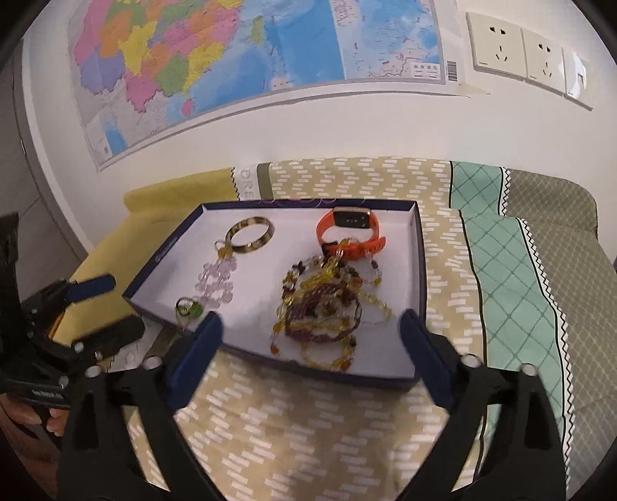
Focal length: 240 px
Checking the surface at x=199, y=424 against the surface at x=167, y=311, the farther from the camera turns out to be the surface at x=167, y=311.
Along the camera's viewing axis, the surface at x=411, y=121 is twenty-seven centimetres out.
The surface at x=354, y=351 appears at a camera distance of sixteen centimetres.
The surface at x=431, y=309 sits seventeen centimetres from the camera.
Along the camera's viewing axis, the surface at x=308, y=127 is thirty-two centimetres out.
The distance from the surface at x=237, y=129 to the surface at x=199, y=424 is forty centimetres.
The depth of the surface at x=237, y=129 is thirty-four centimetres.
